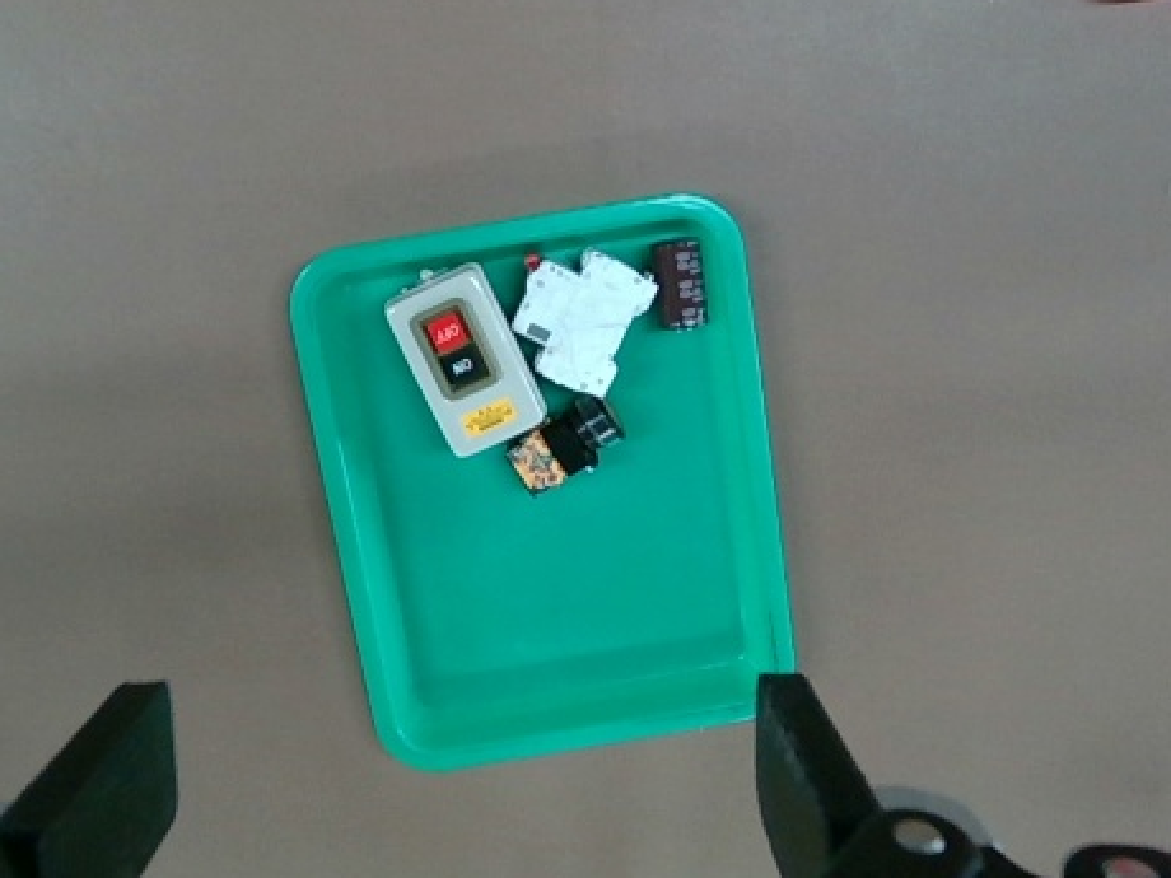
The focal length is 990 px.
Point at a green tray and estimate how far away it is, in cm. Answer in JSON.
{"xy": [612, 606], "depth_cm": 62.8}
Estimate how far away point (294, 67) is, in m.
0.569
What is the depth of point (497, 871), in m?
0.662
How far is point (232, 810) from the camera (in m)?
0.649
